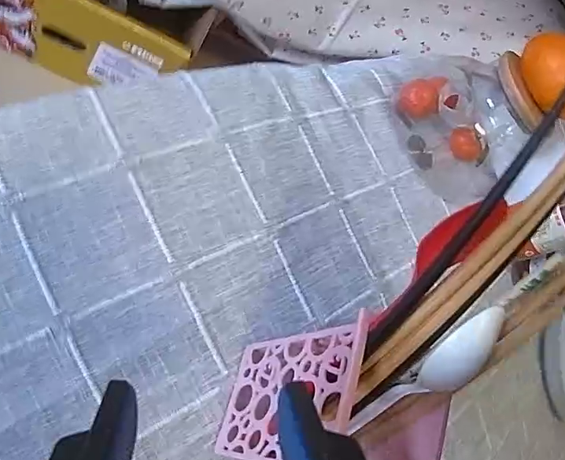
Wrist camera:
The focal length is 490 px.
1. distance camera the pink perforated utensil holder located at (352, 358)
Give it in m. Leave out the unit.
0.195
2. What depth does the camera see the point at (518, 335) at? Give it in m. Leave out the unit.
0.203
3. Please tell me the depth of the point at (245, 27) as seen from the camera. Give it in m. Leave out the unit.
0.550
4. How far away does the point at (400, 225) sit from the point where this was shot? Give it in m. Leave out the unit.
0.399
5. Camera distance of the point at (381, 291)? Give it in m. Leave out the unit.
0.362
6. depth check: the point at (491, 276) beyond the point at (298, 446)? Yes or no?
yes
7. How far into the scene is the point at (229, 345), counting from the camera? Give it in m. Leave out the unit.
0.271
